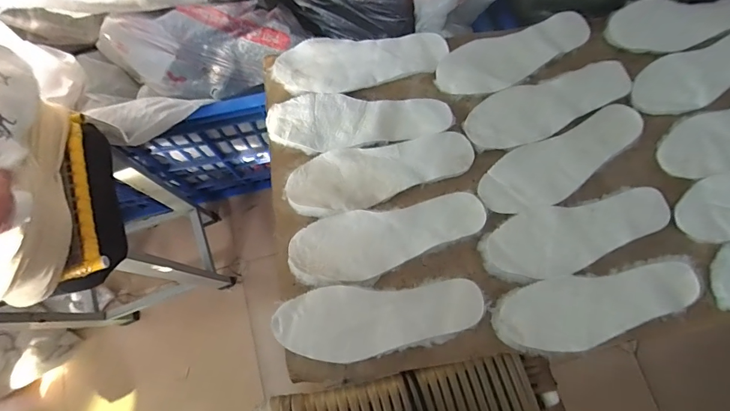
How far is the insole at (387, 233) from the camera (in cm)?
51.1
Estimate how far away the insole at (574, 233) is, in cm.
51.4
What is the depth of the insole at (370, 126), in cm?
55.4
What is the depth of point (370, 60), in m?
0.574
